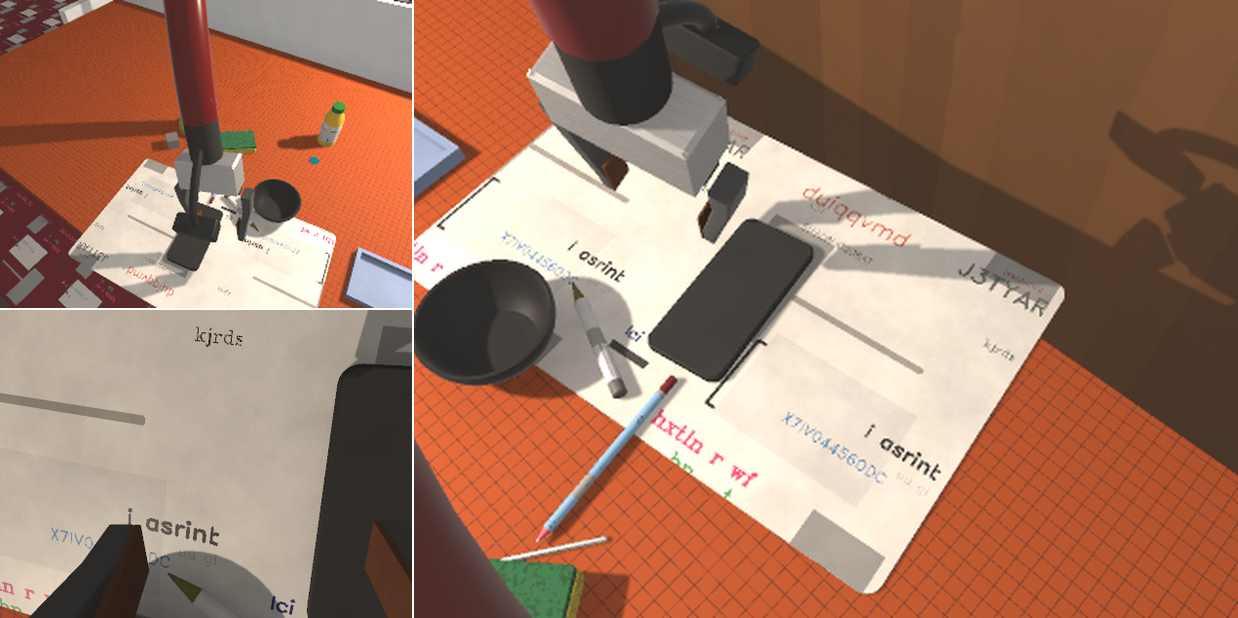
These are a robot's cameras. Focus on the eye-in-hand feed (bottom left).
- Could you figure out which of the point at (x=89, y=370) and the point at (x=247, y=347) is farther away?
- the point at (x=89, y=370)
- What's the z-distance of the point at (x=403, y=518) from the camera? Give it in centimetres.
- 15.7cm
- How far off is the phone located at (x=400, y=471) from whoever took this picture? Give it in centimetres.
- 15.3cm
